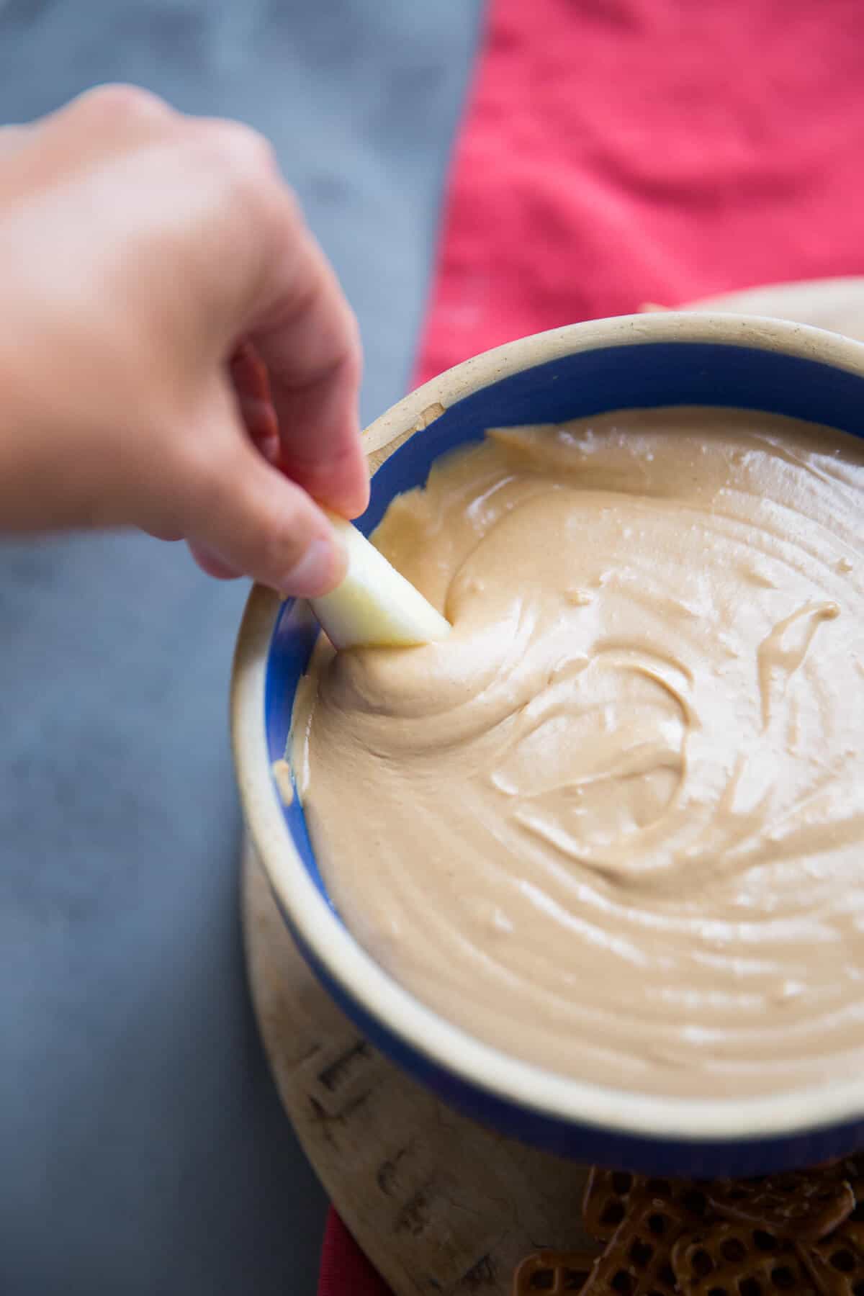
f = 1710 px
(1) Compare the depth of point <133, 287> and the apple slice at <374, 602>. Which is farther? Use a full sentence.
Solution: Between point <133, 287> and the apple slice at <374, 602>, the object deeper in the scene is the apple slice at <374, 602>.
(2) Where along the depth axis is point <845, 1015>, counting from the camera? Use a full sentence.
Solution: The distance from the camera to point <845, 1015> comes out to 344 mm.
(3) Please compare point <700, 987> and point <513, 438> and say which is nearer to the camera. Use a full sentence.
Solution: Point <700, 987> and point <513, 438> differ in depth, and the closer of them is point <700, 987>.
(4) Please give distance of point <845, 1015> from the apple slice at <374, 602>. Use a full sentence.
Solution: A straight line from point <845, 1015> to the apple slice at <374, 602> would be 133 mm long.
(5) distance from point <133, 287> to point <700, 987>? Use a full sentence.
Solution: The segment joining point <133, 287> and point <700, 987> has a length of 178 mm.
